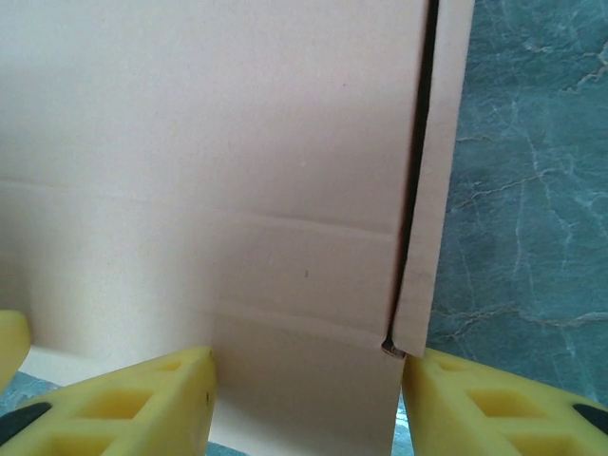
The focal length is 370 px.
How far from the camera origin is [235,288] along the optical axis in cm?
9.1

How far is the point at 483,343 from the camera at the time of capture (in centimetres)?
10.9

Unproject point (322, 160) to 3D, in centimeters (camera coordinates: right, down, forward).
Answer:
(0.3, -1.4, 8.1)

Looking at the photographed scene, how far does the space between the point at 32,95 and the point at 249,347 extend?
0.096 meters

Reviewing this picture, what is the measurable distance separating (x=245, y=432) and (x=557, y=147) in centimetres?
11.3

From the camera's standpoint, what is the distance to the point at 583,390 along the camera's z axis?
0.331ft

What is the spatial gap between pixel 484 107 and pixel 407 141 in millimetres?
46

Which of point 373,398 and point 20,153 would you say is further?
point 20,153

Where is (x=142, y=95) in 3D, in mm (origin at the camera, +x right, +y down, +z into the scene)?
(-42, -33, 94)

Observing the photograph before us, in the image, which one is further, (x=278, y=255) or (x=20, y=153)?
(x=20, y=153)

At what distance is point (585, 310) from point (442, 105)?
72 millimetres

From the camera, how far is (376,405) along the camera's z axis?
8.4 cm

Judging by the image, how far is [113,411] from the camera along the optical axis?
0.072 meters

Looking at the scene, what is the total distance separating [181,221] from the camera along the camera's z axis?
0.308 feet

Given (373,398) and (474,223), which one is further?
(474,223)

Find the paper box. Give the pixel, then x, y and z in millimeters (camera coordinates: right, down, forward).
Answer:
(237, 171), at (-16, -13, 88)

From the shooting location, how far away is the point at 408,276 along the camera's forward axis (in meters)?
0.079

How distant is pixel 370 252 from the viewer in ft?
0.263
